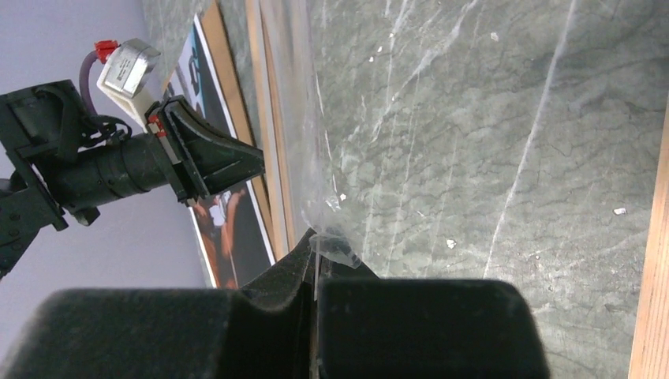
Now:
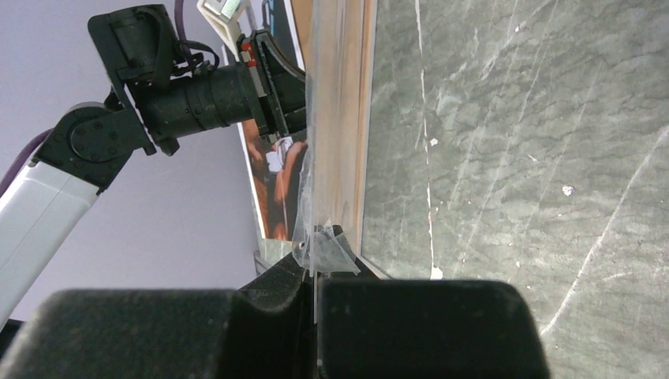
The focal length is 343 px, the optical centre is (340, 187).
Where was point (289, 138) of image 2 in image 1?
[227, 191]
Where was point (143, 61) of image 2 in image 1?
[47, 137]
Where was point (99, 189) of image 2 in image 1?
[1, 272]
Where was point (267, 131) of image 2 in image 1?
[185, 196]
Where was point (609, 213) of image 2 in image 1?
[483, 264]
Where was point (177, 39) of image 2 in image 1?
[85, 113]
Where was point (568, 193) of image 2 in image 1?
[451, 246]
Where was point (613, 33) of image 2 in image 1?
[462, 107]
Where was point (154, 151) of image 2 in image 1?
[65, 225]
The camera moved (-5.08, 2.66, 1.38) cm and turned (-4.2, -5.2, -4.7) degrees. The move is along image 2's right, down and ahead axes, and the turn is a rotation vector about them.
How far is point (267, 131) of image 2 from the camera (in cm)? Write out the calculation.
In image 1: (185, 196)
Lens distortion: small
Corrected for the turn = (185, 196) rotated by (4.2, 5.2, 4.7) degrees = (222, 160)
Shift in x = 222 - 267 = -45 px
Pixels from centre = 222 - 340 = -118 px
Depth = (focal length × move right - pixels from centre × move ahead) / shift = (343 × (-5.08) - (-118) × 1.38) / (-45) = (-1742.44 - (-162.84)) / (-45) = -1579.6 / (-45) = 35.1 cm
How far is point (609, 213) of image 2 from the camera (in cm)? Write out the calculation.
In image 1: (483, 264)
Lens distortion: small
Corrected for the turn = (483, 264) rotated by (4.2, 5.2, 4.7) degrees = (512, 254)
Shift in x = 512 - 609 = -97 px
Pixels from centre = 512 - 340 = 172 px
Depth = (focal length × move right - pixels from centre × move ahead) / shift = (343 × (-5.08) - 172 × 1.38) / (-97) = (-1742.44 - 237.36) / (-97) = -1979.8 / (-97) = 20.4 cm
